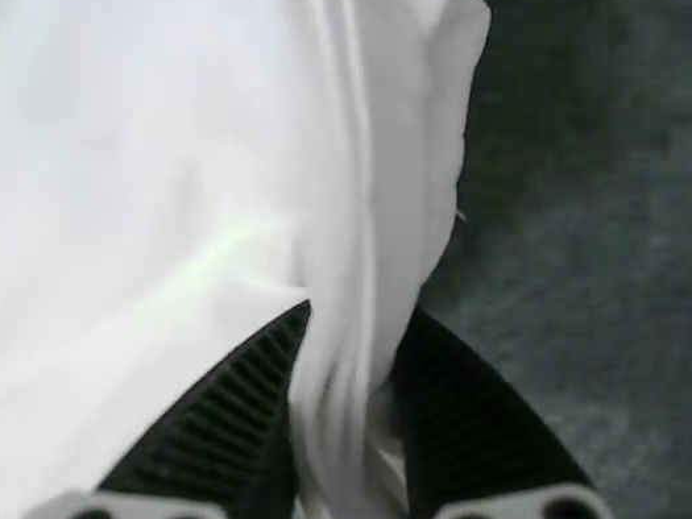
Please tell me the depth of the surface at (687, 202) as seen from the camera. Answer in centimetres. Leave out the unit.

13.4

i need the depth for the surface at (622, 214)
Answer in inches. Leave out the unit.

5.4

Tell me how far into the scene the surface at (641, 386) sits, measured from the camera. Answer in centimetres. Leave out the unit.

14.9

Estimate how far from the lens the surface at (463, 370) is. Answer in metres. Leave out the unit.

0.106

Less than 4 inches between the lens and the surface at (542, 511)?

Yes.

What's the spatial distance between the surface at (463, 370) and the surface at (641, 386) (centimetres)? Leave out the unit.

7.0

